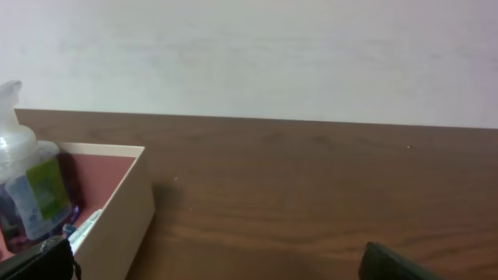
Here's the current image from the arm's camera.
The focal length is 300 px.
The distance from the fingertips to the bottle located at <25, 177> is 258 millimetres.
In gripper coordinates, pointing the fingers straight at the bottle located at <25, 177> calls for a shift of 178 millimetres to the left and 66 millimetres down.
